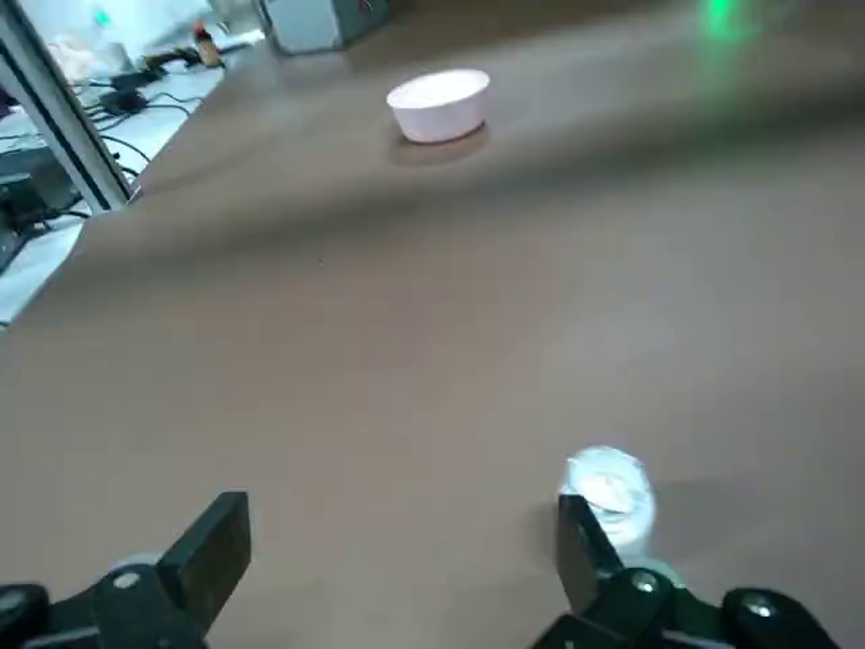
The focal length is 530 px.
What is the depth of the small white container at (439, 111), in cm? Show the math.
Physical size ≈ 10.1 cm
Opposite edges: (395, 116), (484, 98)
Size in the image = √((484 - 395)² + (116 - 98)²) = 91 px
Depth = focal length · physical size / size in the image = 530 · 10.1 / 91 = 58.8 cm
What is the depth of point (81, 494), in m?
0.303
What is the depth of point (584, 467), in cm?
19.4
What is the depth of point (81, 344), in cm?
42.8
